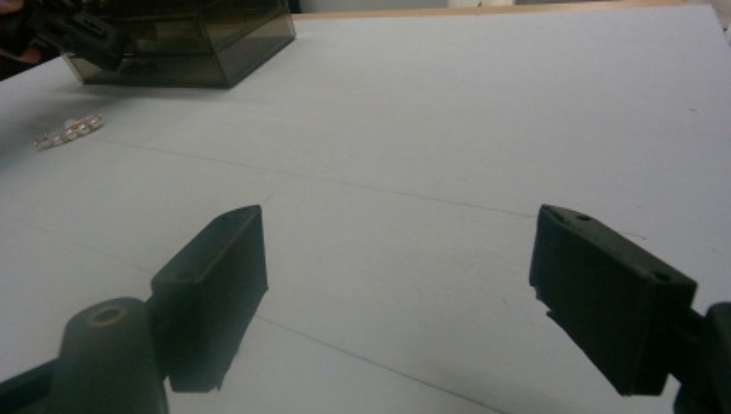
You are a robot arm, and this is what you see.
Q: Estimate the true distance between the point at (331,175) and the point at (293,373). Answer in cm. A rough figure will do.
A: Approx. 12 cm.
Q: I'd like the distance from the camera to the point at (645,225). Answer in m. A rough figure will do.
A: Approx. 0.17 m.
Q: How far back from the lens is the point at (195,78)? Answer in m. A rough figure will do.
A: Approx. 0.37 m.
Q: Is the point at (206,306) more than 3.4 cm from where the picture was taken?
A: Yep.
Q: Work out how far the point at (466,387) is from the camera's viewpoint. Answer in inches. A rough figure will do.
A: Approx. 5 in.
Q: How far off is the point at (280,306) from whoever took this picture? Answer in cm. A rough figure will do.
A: Approx. 17 cm.
